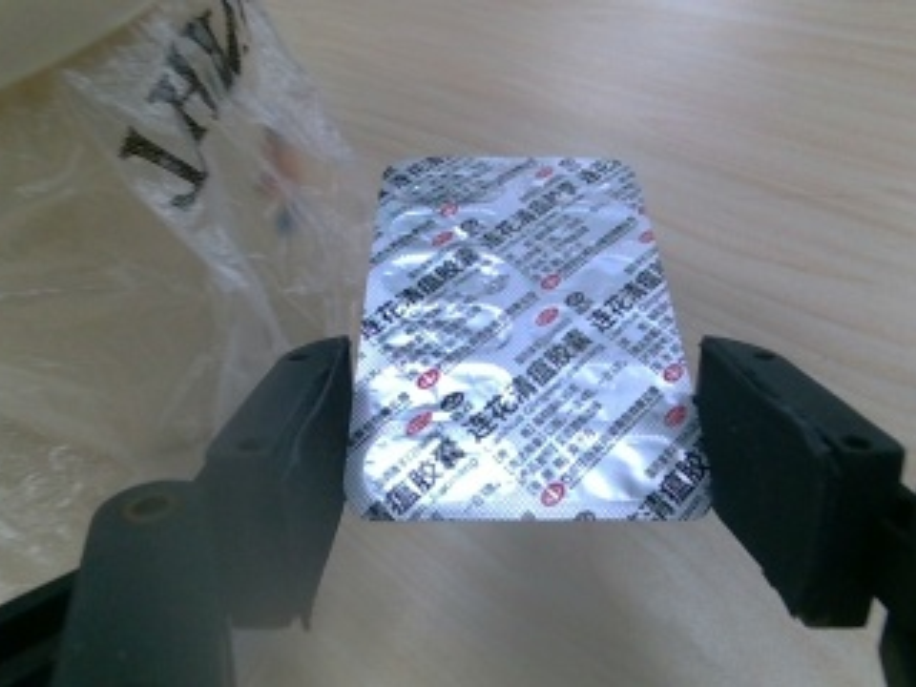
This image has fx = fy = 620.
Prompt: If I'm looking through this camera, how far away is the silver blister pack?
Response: Approximately 8.7 cm.

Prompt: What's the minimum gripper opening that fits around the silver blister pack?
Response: It measures about 4.8 cm.

